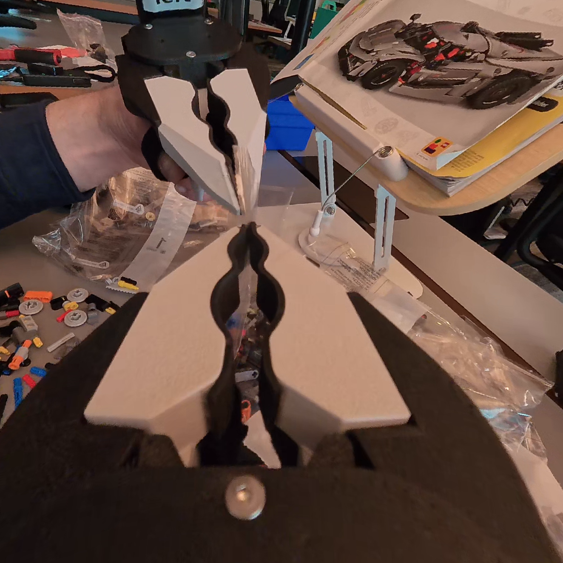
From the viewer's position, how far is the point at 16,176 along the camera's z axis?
0.881ft

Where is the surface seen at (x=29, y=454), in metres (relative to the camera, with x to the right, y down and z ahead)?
(-0.043, 0.029, 0.056)

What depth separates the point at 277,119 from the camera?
654 mm

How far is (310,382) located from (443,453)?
0.025 meters

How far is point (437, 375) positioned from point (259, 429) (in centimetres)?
18.3

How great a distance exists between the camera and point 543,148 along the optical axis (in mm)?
238

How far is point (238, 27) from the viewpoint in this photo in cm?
153.1

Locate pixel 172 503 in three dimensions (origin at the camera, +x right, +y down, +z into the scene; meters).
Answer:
(-0.016, 0.031, 0.049)

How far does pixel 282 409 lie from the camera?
0.075 meters

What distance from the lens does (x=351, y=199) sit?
2.014 feet

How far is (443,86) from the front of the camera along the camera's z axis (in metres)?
0.288

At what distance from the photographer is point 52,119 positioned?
0.874ft

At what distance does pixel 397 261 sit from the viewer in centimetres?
48.4

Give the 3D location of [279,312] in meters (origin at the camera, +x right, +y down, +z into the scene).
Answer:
(-0.001, 0.008, 0.097)
